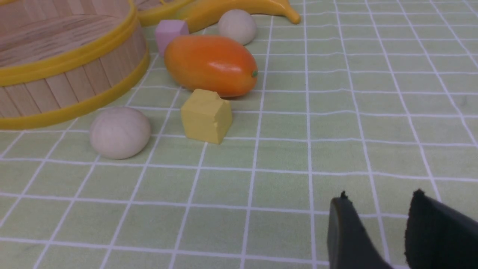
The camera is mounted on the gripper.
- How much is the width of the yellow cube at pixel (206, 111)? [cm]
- My estimate is 5.2 cm.
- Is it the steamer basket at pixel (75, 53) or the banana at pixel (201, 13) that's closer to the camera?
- The nearer one is the steamer basket.
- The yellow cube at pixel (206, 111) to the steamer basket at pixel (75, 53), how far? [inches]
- I get 5.7 in.
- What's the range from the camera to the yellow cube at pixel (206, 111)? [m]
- It's 0.300 m away.
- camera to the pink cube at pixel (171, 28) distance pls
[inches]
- Looks like 16.6 in.
